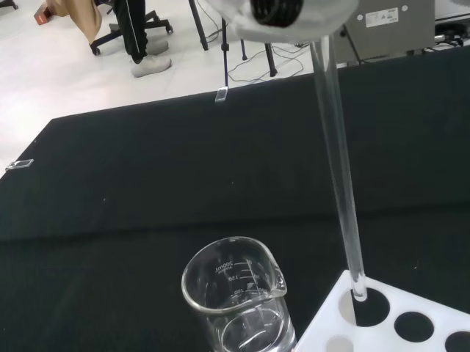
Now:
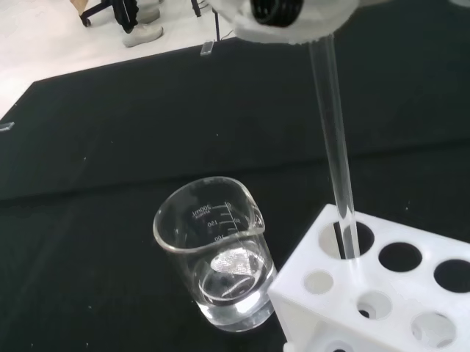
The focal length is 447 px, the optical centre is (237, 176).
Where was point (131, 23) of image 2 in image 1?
[140, 54]
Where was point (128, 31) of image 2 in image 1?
[137, 62]
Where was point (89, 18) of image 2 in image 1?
[98, 47]
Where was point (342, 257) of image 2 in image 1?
[359, 324]
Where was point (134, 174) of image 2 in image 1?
[151, 218]
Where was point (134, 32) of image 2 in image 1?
[143, 63]
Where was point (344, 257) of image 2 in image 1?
[361, 324]
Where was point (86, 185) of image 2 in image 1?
[105, 227]
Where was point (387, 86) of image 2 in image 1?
[395, 144]
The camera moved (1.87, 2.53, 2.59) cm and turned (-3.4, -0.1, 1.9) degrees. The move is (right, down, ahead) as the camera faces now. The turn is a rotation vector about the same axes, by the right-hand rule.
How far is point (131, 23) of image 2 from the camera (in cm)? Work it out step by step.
Same point in image 1: (140, 54)
Lens distortion: small
With the camera's turn undone = (140, 54) rotated by (3.4, 0.1, -1.9) degrees = (135, 28)
Disparity in y = 28 - 23 = 5 px, too small to triangulate
Estimated depth: about 280.1 cm
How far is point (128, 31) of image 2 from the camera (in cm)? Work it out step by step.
Same point in image 1: (137, 62)
Lens distortion: small
With the camera's turn undone = (137, 62) rotated by (3.4, 0.1, -1.9) degrees = (132, 37)
Disparity in y = 37 - 31 = 6 px, too small to triangulate
Estimated depth: about 282.6 cm
